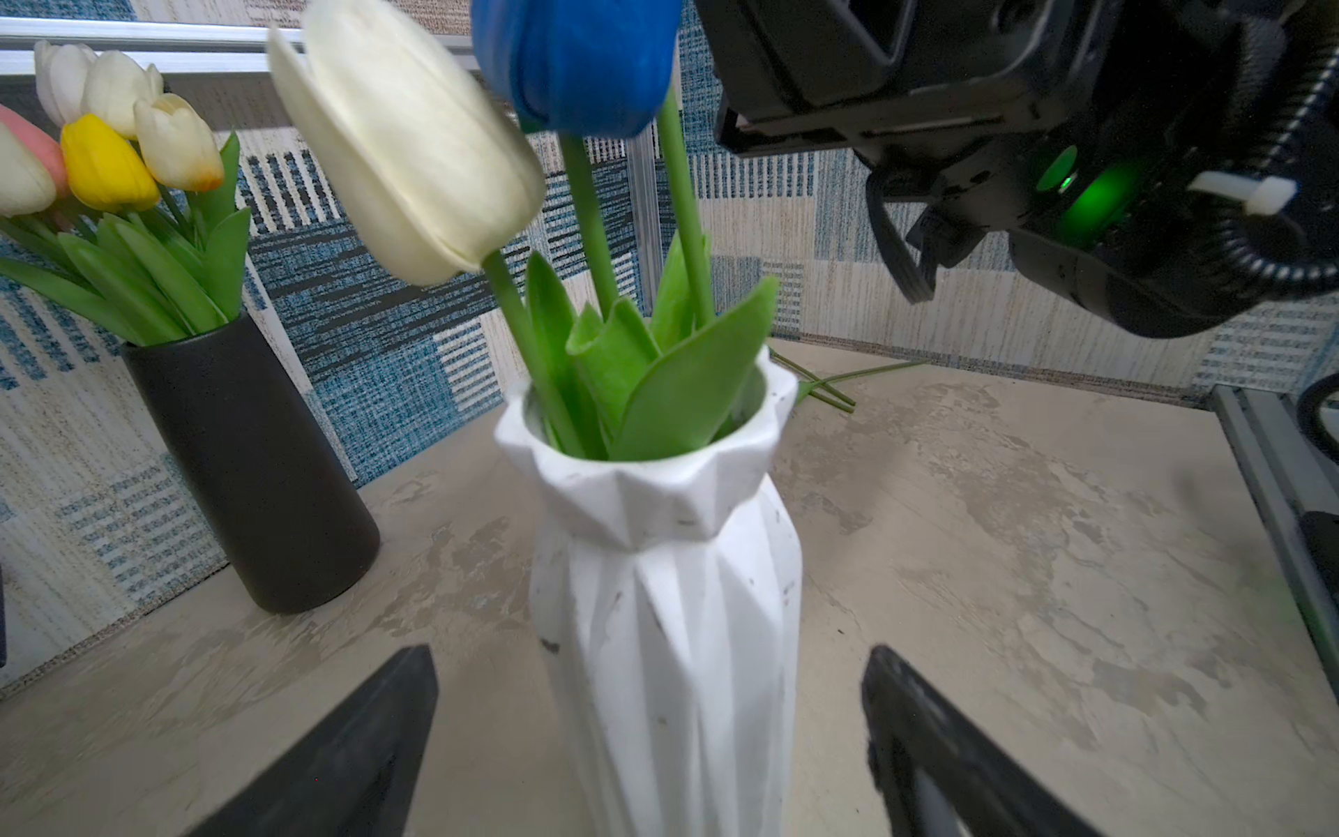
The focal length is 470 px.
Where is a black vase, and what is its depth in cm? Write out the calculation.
Pixel: (281, 503)
Edges: (184, 339), (334, 596)
Apparent size = √((334 - 184)² + (596 - 339)²) = 298 px
True size ≈ 20.9 cm
Depth = focal length · true size / apparent size = 470 · 20.9 / 298 = 33.0 cm
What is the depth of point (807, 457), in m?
0.476
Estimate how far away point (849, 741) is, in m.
0.261
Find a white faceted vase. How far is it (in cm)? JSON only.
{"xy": [667, 573], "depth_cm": 10.1}
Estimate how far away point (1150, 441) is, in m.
0.436
